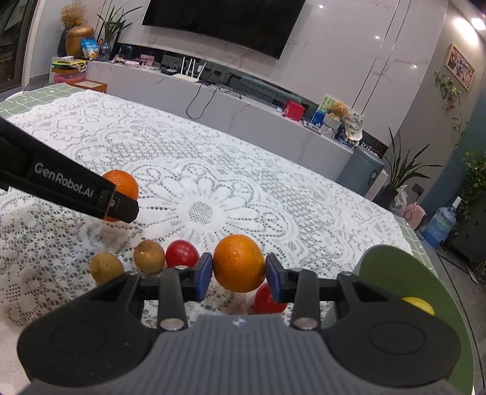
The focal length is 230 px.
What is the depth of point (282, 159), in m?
0.49
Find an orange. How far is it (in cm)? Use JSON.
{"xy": [238, 261], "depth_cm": 13.6}
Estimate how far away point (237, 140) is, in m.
0.49
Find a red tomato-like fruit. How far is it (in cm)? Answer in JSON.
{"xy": [179, 252], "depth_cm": 17.3}
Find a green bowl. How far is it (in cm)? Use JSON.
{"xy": [387, 266], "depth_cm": 18.8}
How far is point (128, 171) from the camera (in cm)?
26.8
